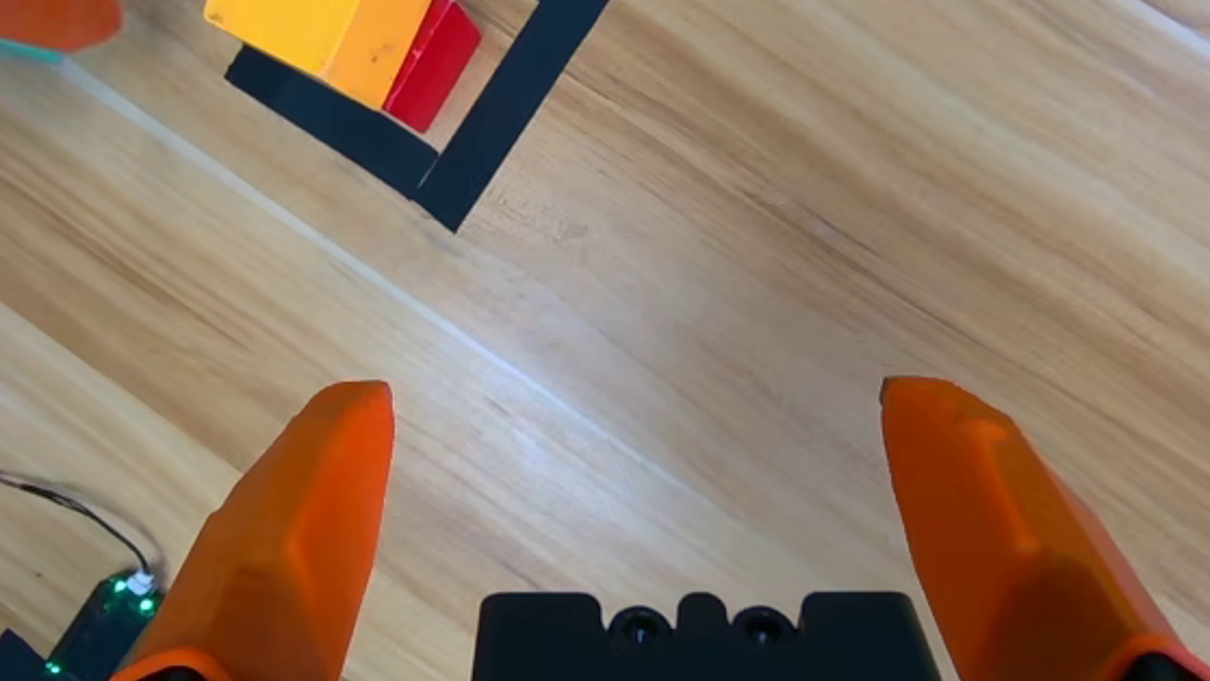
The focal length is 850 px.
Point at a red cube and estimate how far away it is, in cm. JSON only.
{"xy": [447, 37], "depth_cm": 26.8}
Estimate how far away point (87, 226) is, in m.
0.313
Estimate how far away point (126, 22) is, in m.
0.305
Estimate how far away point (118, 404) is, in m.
0.318
